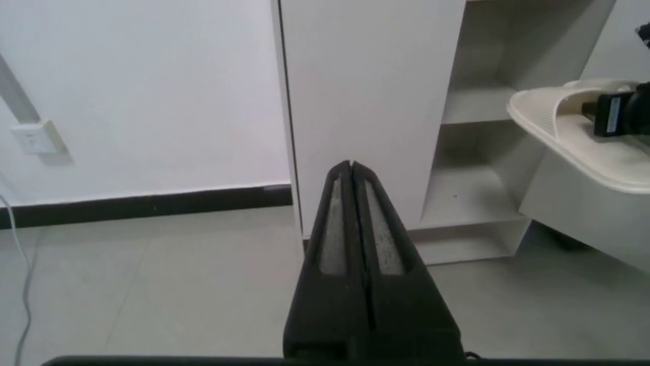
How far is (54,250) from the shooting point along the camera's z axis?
0.74 m

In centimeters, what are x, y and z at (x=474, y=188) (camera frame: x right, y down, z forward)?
(32.2, -0.2, 68.5)

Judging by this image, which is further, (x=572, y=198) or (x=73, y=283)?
(x=73, y=283)

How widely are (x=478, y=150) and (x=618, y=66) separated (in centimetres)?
33.5

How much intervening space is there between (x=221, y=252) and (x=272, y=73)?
15.61 inches

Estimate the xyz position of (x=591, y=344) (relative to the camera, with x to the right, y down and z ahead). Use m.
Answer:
(0.489, 0.278, 0.582)

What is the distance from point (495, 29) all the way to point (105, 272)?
93.2cm

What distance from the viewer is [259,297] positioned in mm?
653

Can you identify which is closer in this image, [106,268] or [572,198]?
[572,198]

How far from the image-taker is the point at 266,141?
28.80 inches

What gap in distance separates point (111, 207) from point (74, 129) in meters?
0.20

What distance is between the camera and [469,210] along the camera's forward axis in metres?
0.65

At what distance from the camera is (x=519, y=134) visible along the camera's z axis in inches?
24.08

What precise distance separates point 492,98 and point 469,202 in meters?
0.21

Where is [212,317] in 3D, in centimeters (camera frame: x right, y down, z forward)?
(-20.7, 24.4, 62.4)

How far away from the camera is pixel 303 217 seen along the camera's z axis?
56.4cm

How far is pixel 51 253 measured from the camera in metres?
0.73

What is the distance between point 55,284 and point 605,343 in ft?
3.54

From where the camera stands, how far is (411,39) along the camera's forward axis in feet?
1.34

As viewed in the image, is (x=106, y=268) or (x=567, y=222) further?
(x=106, y=268)

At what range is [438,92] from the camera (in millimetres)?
454
